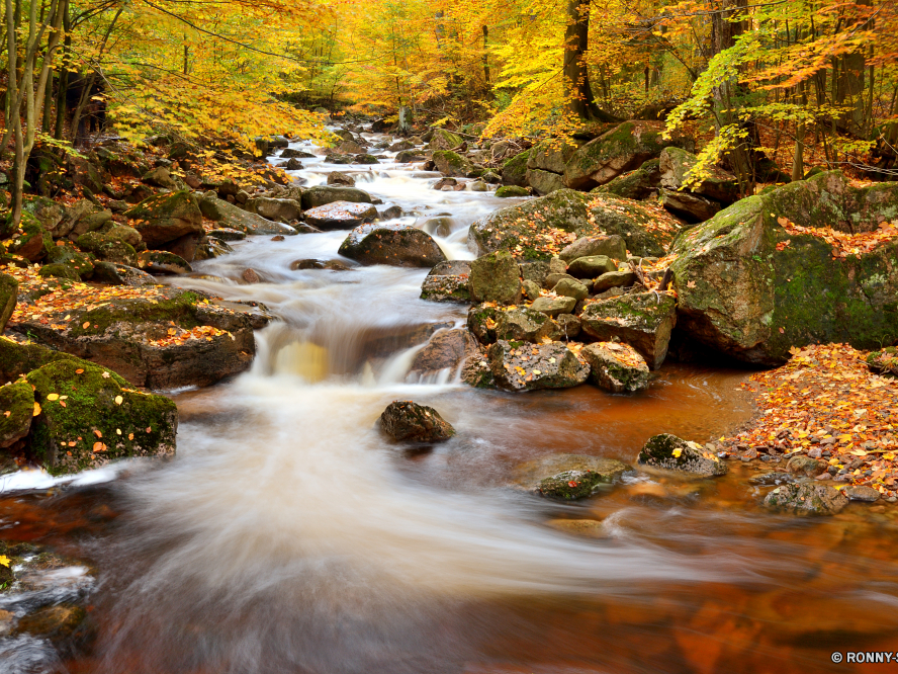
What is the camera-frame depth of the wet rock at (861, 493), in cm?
437.1
